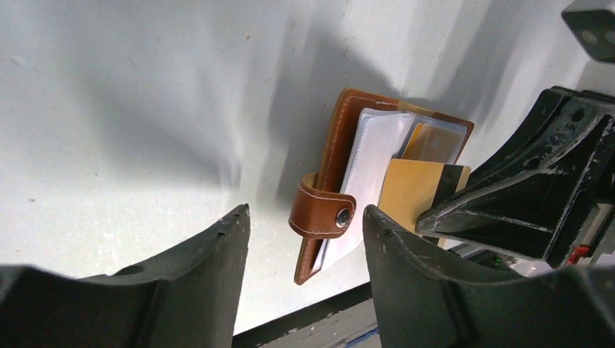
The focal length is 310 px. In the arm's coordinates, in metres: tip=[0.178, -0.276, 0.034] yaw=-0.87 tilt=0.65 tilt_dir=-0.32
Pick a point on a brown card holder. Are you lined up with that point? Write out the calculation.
Brown card holder: at (319, 206)
Spot straight below the gripper: (306, 214)
Gap right in the image ~ 0.005 m
Gap up in the image ~ 0.005 m
Image right, in the arm's axes = (cos(yaw), sin(yaw)) = (cos(-0.87), sin(-0.87)) = (0.645, -0.764)
Image up, in the arm's axes = (-sin(yaw), cos(yaw)) = (0.764, 0.645)
Move = gap right * image right + gap up * image up = 0.005 * (0.645, -0.764) + 0.005 * (0.764, 0.645) = (0.007, -0.001) m
Goal = tip + move = (0.178, -0.276) + (0.007, -0.001) = (0.185, -0.277) m
Distance to move = sqrt(0.007**2 + (-0.001)**2) = 0.007 m
Lined up (within 0.02 m)? 0.007 < 0.02, so yes
